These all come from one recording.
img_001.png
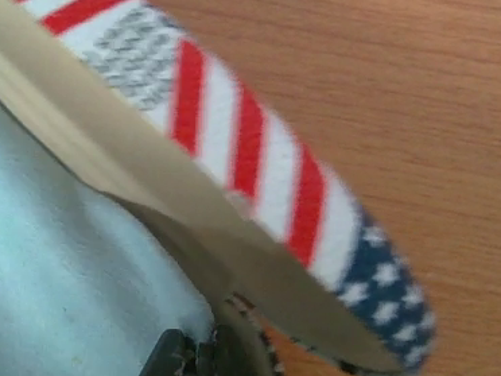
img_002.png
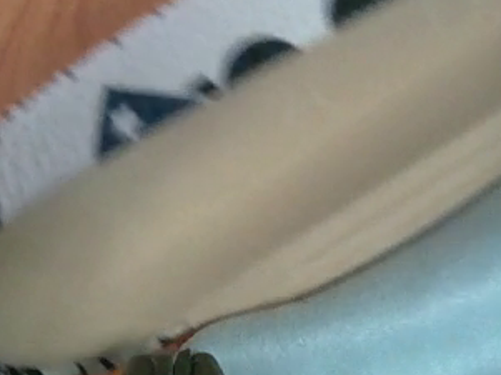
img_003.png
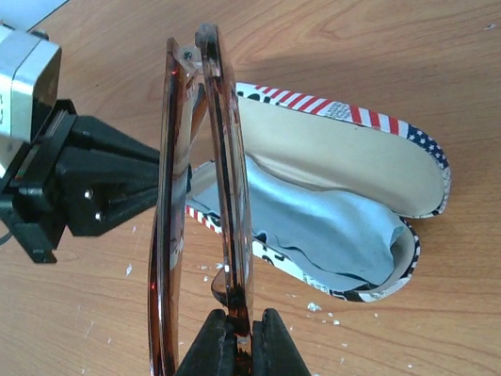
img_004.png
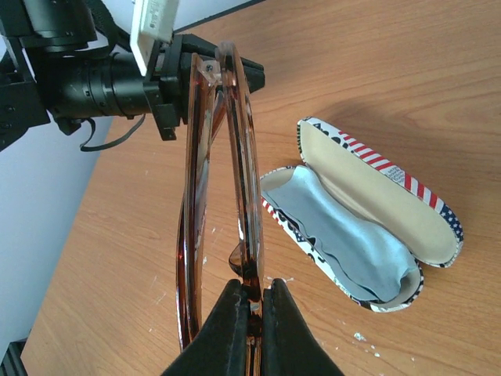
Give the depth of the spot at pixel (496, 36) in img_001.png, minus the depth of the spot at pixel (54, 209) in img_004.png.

-53.1 cm

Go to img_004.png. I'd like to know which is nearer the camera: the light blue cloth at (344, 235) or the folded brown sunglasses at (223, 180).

the light blue cloth

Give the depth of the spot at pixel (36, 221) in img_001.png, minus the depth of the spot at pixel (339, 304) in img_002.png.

2.1 cm

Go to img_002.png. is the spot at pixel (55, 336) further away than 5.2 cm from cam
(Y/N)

Y

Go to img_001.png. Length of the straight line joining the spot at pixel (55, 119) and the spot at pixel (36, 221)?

2.6 cm

